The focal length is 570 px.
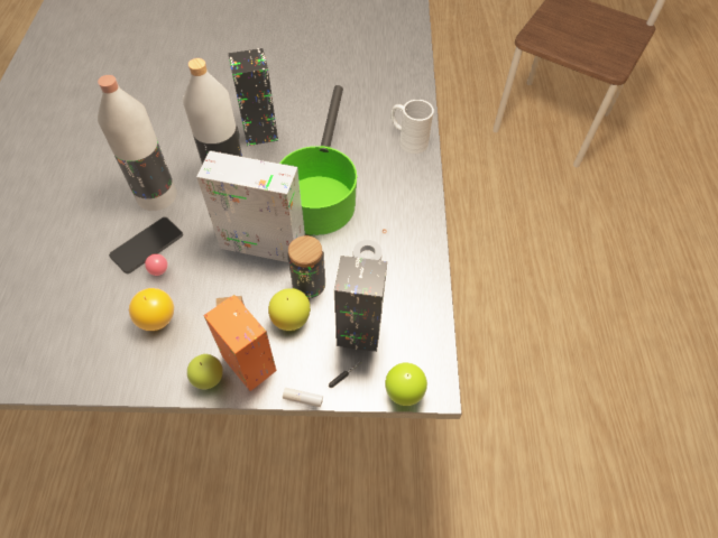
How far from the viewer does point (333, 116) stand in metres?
1.262

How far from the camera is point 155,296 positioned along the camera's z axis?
3.450 ft

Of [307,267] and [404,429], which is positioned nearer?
[307,267]

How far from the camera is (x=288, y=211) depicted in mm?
1033

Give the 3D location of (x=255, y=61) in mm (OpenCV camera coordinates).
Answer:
(-218, -437, 1207)

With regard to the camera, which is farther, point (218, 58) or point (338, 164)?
point (218, 58)

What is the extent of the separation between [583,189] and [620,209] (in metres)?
0.164

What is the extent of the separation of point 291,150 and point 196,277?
0.391m

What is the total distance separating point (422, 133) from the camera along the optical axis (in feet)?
4.274

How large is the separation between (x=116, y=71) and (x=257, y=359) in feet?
3.186

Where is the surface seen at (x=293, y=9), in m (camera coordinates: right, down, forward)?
(-0.189, -0.748, 1.654)

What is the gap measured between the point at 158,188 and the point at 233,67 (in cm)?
29.7

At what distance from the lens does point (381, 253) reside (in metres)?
1.174

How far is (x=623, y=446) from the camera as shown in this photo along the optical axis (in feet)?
5.924

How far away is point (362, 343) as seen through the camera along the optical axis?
1054mm

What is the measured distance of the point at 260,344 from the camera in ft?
3.064

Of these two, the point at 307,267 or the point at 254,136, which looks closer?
the point at 307,267
